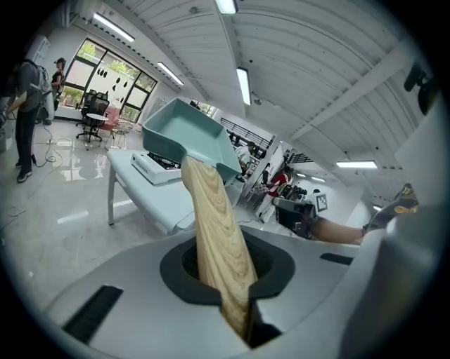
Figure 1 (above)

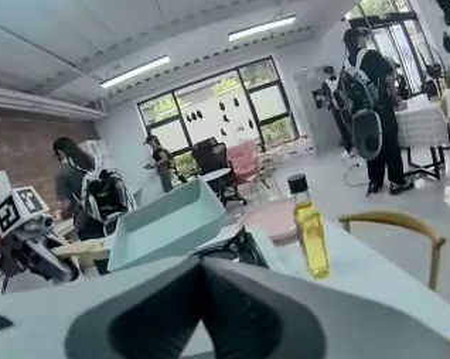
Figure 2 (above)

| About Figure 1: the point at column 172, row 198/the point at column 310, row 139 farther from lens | the point at column 310, row 139 |
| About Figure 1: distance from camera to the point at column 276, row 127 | 362 centimeters |
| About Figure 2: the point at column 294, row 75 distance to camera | 428 centimeters |
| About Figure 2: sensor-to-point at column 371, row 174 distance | 213 centimeters |
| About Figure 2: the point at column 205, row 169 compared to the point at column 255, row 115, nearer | the point at column 205, row 169 |
